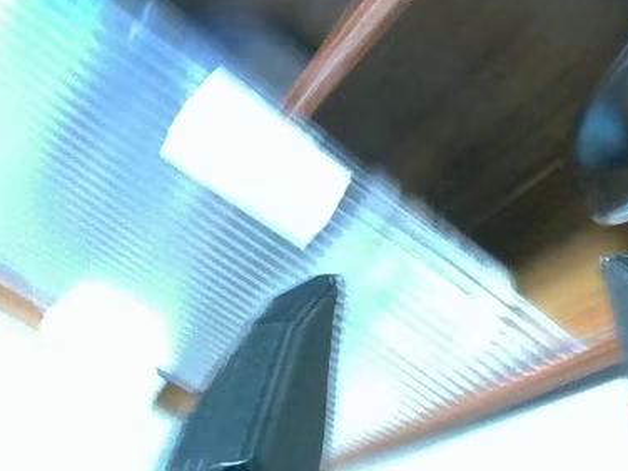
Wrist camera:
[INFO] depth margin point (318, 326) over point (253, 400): 21 millimetres.
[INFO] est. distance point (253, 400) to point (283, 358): 9 millimetres.
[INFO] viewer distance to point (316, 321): 99 millimetres.
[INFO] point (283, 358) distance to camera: 86 millimetres.
